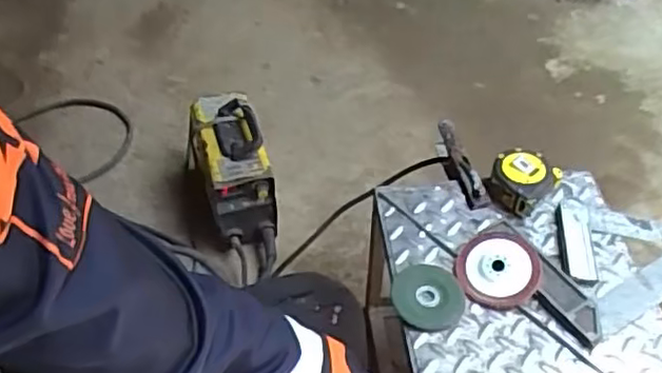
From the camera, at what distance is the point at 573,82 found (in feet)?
4.977

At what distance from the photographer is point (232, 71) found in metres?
1.482

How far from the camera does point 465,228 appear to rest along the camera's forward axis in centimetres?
86.1

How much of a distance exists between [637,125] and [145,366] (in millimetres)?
1347

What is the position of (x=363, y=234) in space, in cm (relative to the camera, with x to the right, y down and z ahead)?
(6.0, 8.9, 124.5)

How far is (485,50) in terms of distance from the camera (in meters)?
1.608

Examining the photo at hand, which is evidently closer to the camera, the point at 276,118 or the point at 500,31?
the point at 276,118

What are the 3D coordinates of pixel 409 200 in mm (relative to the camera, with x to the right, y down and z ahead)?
(103, 19, 883)

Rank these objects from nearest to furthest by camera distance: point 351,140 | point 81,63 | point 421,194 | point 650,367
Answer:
point 650,367 → point 421,194 → point 351,140 → point 81,63

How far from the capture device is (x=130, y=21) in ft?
5.372

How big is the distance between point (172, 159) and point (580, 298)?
871 millimetres

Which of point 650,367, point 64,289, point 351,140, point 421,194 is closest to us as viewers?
point 64,289

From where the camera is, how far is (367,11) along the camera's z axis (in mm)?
1626

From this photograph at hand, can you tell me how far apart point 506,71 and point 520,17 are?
0.219 metres

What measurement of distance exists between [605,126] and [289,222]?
716mm

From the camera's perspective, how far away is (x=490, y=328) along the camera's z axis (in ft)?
2.502

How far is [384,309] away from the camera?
1126 mm

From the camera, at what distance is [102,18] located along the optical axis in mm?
1682

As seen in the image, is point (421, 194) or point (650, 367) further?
point (421, 194)

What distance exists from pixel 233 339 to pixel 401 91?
46.49 inches

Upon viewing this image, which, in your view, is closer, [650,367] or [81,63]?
[650,367]

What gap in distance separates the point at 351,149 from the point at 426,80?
27.3cm

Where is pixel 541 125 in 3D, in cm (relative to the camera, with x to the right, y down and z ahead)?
(45.1, -13.0, 144.0)
